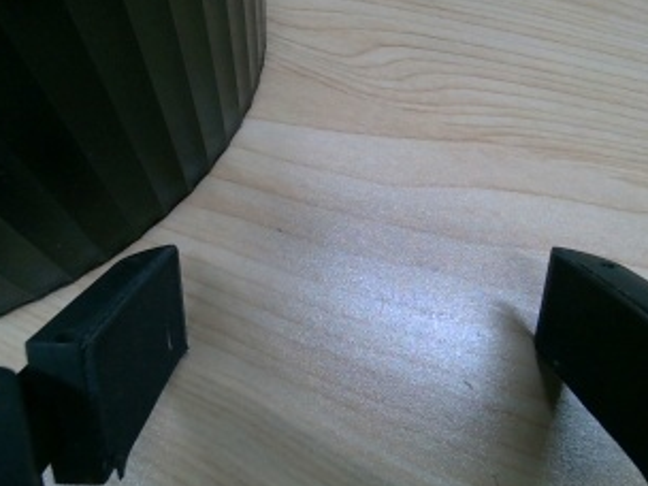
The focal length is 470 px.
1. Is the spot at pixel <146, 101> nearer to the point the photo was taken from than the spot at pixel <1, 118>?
Nope.
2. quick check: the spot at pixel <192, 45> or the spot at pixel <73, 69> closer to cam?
The spot at pixel <73, 69>.
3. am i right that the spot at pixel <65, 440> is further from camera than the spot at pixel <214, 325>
Nope.
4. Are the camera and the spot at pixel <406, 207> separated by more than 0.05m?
Yep.
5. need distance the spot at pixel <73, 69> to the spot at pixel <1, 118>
0.013m.
